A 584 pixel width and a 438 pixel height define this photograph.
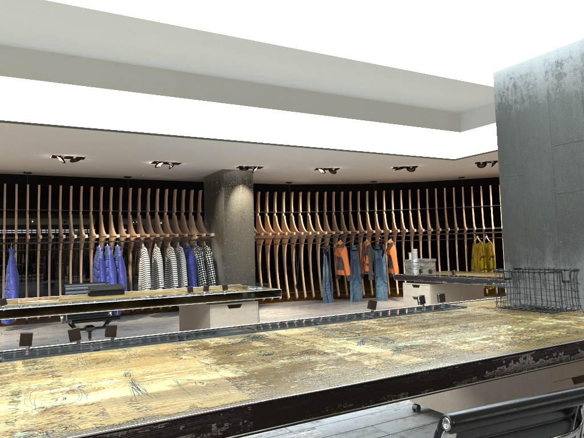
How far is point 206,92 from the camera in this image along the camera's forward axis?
4.50m

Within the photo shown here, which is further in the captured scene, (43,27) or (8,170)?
(8,170)

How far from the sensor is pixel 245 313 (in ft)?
18.3

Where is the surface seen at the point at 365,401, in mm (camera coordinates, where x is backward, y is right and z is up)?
(-1699, 246, -642)

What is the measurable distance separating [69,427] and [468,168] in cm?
1033

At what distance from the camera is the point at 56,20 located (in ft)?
11.1

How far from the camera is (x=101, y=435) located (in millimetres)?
1294

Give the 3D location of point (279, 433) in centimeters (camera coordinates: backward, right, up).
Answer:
(-331, -8, -146)

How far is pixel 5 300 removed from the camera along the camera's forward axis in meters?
4.45

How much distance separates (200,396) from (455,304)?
8.90 feet

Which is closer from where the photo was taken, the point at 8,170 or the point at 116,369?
the point at 116,369

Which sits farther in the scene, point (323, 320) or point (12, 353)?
point (323, 320)

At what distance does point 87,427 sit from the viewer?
136 centimetres

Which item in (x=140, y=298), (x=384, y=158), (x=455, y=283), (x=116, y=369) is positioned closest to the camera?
(x=116, y=369)

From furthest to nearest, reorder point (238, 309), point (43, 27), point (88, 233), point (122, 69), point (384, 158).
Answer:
1. point (88, 233)
2. point (384, 158)
3. point (238, 309)
4. point (122, 69)
5. point (43, 27)

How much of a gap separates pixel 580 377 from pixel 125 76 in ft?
13.0

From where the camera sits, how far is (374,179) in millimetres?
12039

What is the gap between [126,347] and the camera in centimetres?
247

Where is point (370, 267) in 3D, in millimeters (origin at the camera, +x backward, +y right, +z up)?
(-10856, 1696, -1221)

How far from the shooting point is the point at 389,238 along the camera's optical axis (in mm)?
25923

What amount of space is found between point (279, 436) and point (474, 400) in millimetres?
1265

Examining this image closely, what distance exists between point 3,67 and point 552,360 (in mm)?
3990

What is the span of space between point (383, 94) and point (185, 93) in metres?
2.07
